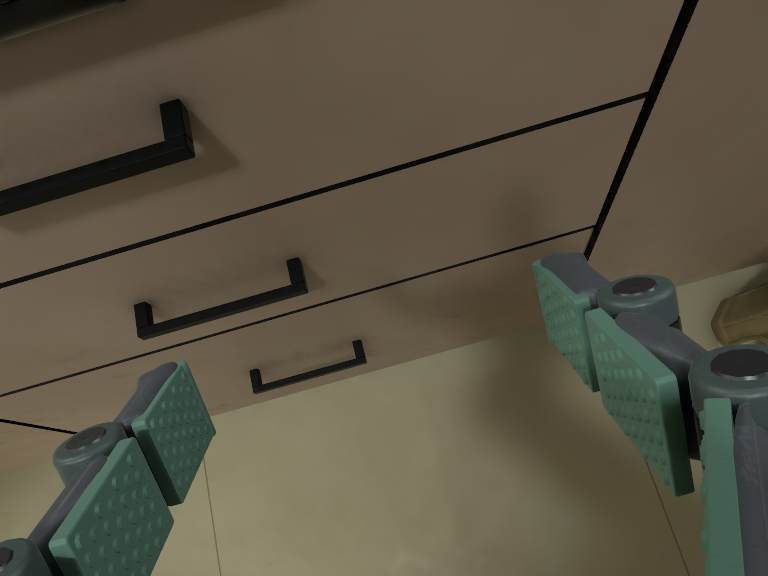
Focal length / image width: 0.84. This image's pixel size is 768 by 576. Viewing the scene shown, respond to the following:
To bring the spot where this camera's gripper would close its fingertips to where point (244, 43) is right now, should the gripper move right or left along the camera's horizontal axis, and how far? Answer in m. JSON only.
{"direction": "left", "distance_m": 0.055}

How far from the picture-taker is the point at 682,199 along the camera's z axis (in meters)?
0.57

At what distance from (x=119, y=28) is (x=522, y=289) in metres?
0.53

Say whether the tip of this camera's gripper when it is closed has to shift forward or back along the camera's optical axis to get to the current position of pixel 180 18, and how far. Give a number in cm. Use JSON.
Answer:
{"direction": "forward", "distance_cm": 8.7}

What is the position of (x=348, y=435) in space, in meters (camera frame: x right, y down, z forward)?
(-0.051, 0.213, 0.941)

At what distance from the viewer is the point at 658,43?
349 mm

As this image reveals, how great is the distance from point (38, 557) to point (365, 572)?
841 mm

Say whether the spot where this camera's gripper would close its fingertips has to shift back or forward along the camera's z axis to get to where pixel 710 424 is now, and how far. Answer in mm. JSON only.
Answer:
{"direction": "back", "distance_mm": 77}

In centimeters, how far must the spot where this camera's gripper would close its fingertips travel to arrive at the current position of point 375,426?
79.1

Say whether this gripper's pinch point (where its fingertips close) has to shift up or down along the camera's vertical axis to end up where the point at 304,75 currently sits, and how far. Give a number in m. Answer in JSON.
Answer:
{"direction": "up", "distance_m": 0.121}

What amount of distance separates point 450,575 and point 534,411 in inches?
9.73

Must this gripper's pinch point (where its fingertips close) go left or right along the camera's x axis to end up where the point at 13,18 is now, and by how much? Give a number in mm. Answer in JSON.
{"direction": "left", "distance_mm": 117}

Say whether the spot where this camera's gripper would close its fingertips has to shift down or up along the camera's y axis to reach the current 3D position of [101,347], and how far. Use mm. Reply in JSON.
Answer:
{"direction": "down", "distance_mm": 30}

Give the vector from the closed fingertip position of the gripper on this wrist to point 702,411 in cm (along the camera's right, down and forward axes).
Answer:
(5.1, -0.3, -7.2)

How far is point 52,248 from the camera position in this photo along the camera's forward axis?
0.39 meters

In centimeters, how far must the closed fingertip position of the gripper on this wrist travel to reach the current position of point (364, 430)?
79.3

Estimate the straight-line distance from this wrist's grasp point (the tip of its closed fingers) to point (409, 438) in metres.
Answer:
0.78

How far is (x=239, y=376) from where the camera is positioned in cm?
75.2

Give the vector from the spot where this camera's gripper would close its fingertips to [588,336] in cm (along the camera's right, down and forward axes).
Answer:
(5.0, -1.1, -2.2)

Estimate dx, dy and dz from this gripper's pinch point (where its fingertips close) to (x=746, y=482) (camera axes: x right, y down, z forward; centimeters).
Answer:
(4.9, 0.2, -8.9)
